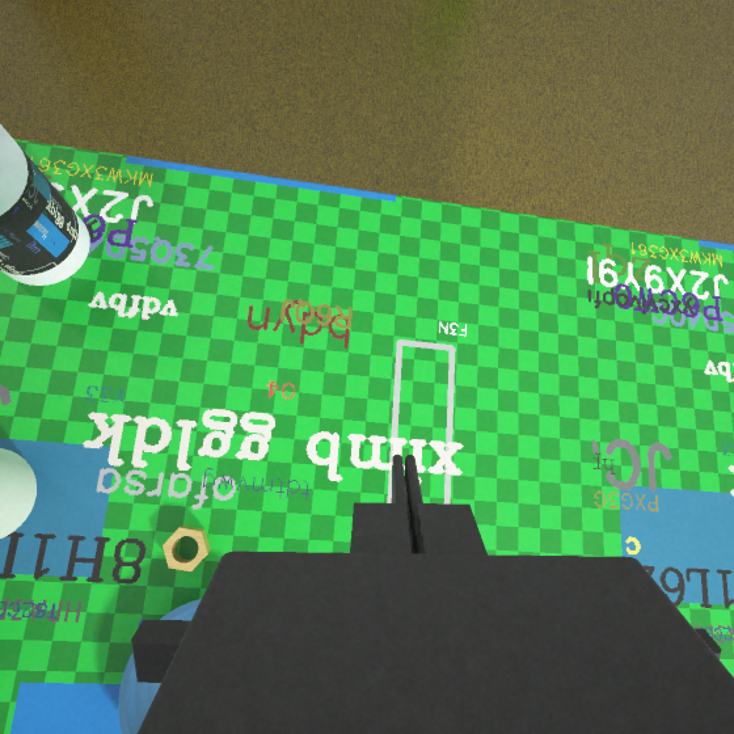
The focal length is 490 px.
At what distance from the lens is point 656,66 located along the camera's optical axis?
135.2cm

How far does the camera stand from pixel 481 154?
47.62 inches

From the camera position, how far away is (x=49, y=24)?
111.4 centimetres

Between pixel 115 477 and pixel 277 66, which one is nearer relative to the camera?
pixel 115 477

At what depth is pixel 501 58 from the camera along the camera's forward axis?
4.200 feet

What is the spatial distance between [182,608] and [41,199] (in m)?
0.20

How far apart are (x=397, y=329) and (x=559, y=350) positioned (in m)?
0.10

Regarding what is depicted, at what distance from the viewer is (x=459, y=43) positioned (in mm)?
1270

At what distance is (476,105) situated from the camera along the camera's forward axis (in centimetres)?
123.8

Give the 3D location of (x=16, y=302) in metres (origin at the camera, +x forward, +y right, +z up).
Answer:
(0.265, -0.191, 0.035)

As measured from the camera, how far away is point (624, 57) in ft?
4.40

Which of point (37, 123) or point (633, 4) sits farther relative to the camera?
point (633, 4)

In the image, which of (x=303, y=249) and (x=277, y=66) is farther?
(x=277, y=66)

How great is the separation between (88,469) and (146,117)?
43.56 inches

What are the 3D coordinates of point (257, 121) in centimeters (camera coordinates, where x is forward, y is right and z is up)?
(113.9, -25.5, 57.4)

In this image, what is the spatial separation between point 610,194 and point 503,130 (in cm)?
31.5

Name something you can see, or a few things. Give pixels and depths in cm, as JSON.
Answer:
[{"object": "nut", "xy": [174, 556], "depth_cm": 24.4}]

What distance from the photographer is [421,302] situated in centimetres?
30.0
